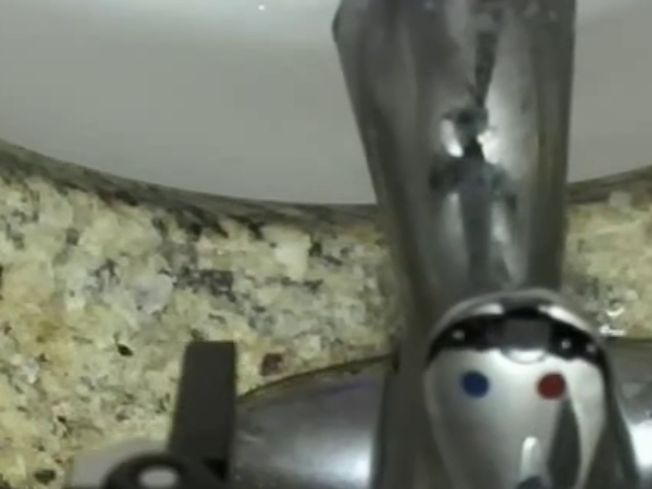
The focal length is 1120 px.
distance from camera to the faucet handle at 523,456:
177 mm
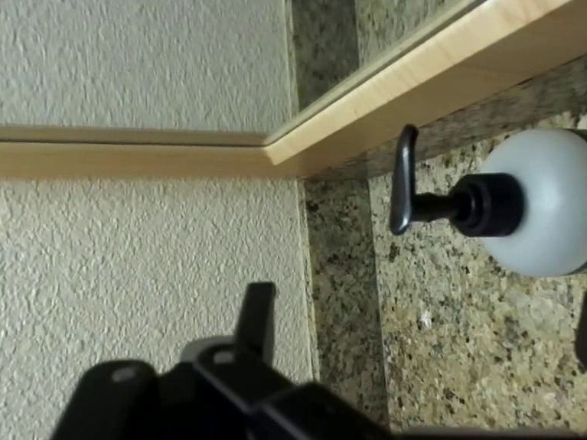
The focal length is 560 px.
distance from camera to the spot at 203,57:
574 mm
